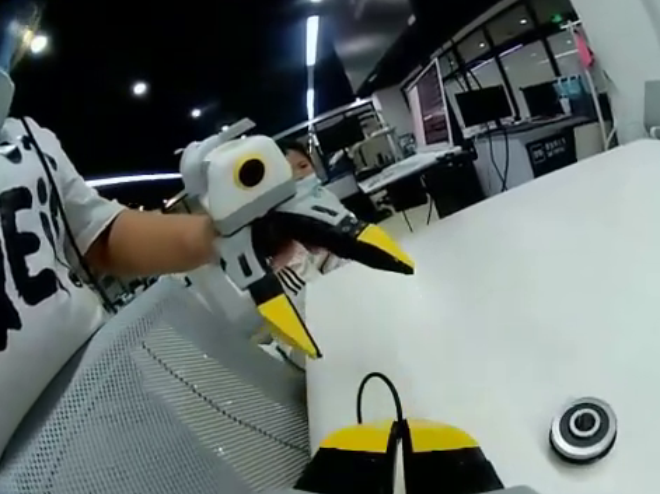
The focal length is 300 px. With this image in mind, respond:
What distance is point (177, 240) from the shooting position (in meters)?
0.304

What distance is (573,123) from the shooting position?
1479 mm

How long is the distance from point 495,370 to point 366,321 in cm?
18.3

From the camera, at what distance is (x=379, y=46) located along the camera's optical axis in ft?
2.043

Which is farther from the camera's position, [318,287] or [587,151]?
[587,151]

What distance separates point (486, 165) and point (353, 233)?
2138 millimetres

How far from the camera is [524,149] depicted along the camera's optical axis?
1615 mm

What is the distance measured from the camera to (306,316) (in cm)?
44.9

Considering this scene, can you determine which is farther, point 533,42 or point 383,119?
point 383,119

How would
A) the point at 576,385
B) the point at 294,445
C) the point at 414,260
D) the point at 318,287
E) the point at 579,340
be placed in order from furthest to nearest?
the point at 318,287
the point at 414,260
the point at 294,445
the point at 579,340
the point at 576,385

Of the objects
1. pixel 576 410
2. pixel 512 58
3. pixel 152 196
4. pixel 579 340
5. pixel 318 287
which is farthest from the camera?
pixel 152 196

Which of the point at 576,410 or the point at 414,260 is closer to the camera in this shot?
the point at 576,410

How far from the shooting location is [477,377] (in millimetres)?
191

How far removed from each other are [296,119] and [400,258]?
5.607 metres

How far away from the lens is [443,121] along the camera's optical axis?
65.2cm

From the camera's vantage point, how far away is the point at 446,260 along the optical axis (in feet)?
1.304

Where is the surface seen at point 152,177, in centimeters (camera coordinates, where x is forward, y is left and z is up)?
(407.1, 290.2, 117.0)

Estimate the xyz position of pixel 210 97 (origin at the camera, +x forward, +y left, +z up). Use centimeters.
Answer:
(350.3, 172.4, 206.5)

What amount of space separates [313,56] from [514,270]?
3.780 meters

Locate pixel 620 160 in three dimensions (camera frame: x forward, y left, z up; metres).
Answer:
(0.441, -0.681, 0.248)

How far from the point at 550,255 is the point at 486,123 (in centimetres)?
248.9

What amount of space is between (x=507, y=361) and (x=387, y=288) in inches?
8.90

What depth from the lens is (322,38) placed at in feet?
9.681
